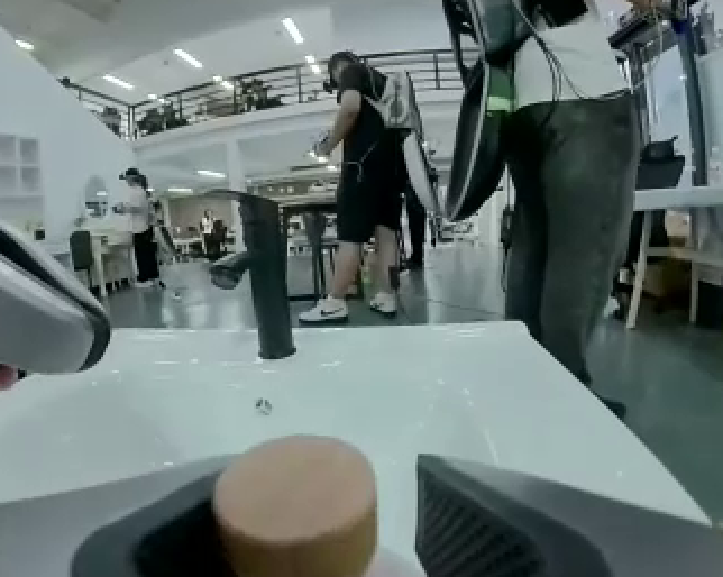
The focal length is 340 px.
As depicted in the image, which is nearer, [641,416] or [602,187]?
[602,187]

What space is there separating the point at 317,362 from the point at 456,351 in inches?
6.25

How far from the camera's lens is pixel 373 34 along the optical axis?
5871 millimetres

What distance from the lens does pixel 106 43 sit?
5603 millimetres

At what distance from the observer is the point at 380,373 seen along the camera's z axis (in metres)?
0.349

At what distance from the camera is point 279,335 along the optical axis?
1.269 feet

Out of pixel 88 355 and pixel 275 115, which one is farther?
pixel 275 115

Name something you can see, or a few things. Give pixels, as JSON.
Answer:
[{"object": "tan cap", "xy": [295, 513]}]

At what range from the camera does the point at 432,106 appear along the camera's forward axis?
224.03 inches

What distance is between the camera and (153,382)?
355 mm

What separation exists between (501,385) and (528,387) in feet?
0.083

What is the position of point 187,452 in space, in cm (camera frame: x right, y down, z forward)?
(-15.6, 14.9, 26.6)

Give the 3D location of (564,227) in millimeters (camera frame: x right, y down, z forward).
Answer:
(527, -157, 810)

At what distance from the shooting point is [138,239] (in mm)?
3880

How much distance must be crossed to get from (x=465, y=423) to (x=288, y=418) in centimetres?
16.8

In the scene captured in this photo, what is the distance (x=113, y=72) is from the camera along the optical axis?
644.2cm

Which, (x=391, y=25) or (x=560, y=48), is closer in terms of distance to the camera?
(x=560, y=48)

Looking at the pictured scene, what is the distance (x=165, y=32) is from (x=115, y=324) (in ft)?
23.254
